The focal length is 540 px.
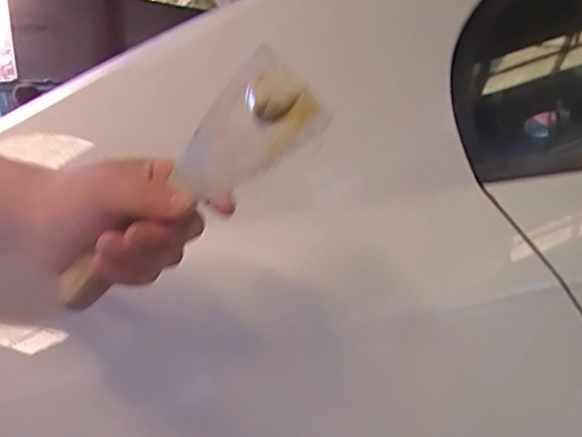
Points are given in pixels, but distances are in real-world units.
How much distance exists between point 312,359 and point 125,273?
0.613 ft

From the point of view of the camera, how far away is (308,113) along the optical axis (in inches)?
11.21

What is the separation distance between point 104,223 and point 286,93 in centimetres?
13.3

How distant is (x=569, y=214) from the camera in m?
0.745

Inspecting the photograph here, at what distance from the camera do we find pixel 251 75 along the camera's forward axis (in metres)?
0.324

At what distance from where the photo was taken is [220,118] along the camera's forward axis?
1.112 feet

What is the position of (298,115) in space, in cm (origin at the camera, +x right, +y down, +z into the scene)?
(0.4, -5.5, 29.0)

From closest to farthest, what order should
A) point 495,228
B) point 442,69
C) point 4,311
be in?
point 4,311
point 495,228
point 442,69

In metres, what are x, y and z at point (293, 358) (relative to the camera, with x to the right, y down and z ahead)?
(0.002, 0.114, 0.444)

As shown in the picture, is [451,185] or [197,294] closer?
[197,294]

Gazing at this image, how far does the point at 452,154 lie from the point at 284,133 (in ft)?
1.119

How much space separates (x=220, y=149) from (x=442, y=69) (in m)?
0.428

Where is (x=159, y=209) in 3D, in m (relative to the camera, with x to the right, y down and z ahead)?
(-0.074, -0.005, 0.304)

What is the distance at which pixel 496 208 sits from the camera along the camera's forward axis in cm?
55.6

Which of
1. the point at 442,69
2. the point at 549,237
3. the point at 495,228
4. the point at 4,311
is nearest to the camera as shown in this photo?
the point at 4,311

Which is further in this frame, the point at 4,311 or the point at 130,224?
the point at 4,311

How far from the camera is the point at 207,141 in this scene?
333 millimetres

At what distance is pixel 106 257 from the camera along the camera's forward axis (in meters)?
0.311

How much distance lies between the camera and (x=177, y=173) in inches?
13.16

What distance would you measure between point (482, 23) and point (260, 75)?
44.2cm

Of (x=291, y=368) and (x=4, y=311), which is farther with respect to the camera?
(x=291, y=368)

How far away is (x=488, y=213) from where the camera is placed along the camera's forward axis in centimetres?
54.1

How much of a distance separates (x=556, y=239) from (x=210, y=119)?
2.084 ft
